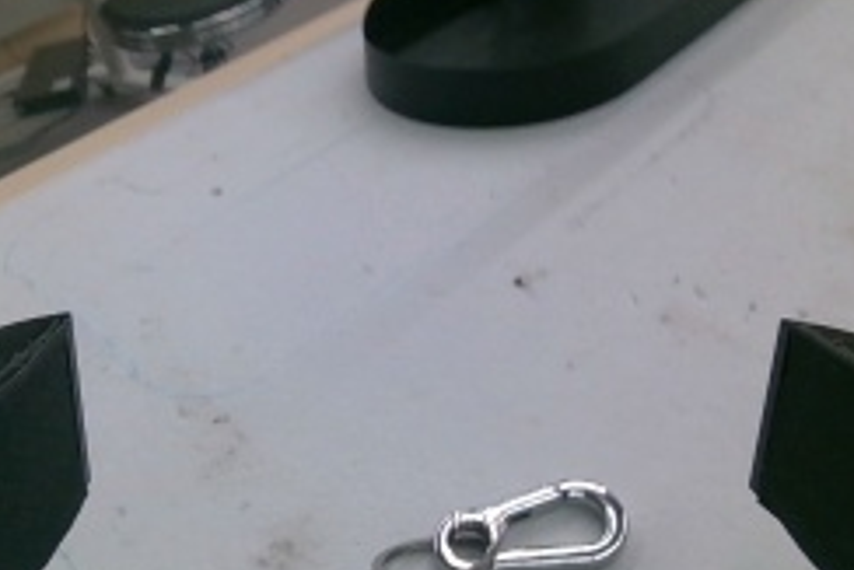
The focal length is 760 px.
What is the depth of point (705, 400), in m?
0.219
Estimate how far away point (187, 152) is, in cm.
39.0
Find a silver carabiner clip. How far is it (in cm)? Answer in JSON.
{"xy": [474, 561], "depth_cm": 18.9}
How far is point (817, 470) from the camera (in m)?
0.084
